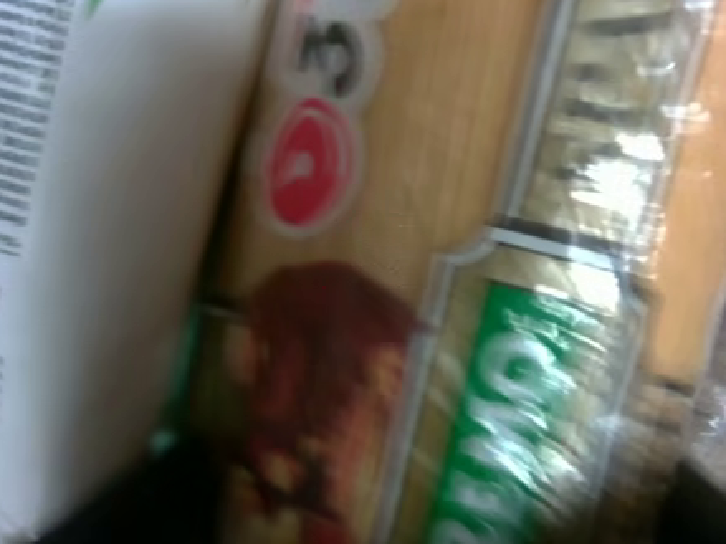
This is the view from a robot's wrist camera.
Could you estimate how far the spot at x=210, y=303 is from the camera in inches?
3.3
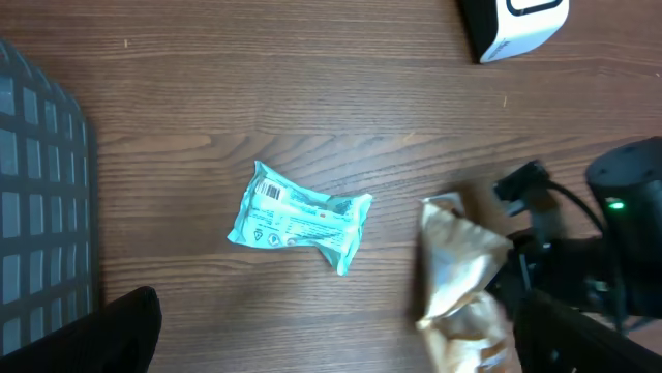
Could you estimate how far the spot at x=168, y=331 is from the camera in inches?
13.0
